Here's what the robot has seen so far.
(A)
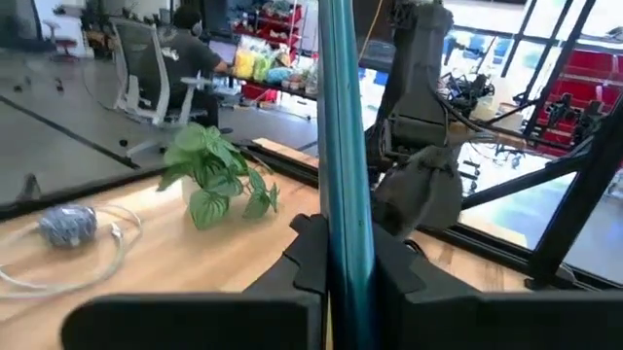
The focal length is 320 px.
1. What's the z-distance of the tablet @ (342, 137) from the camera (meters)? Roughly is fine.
0.1 meters.
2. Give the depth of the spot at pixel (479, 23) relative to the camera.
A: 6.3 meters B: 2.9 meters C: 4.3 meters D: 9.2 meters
B
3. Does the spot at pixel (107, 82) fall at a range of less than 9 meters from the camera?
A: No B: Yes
B
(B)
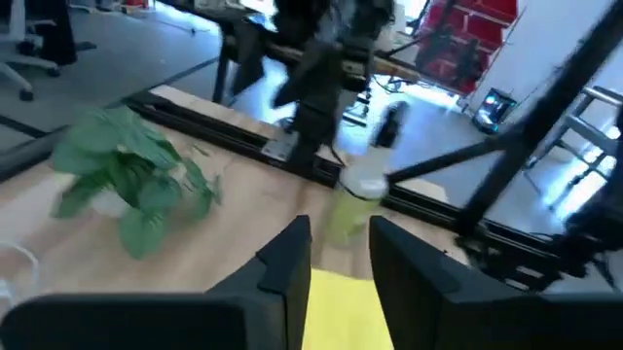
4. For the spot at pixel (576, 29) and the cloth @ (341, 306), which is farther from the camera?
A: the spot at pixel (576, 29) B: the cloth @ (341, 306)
A
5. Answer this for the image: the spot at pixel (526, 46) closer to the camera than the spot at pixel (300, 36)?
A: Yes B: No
B
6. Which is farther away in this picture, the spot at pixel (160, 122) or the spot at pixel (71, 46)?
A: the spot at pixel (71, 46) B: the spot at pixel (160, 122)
A
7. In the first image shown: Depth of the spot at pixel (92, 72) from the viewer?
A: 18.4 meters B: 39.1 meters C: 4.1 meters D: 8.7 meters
C
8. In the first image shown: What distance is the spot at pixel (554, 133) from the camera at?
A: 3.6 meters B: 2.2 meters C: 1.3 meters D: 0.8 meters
B
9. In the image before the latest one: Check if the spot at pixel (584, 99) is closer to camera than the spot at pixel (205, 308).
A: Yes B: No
B
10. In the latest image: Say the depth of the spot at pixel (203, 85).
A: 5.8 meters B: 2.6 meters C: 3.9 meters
B
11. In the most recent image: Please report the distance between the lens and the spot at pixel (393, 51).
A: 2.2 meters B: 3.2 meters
A
